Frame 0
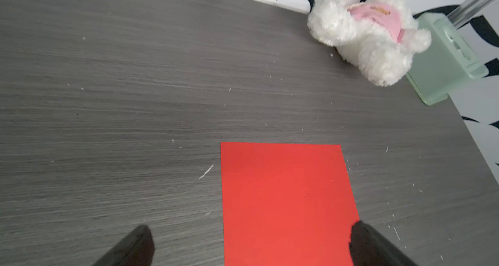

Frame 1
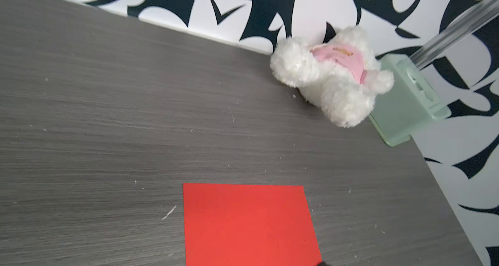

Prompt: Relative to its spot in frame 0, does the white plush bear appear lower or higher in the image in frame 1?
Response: lower

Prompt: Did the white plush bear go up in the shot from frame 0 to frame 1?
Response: no

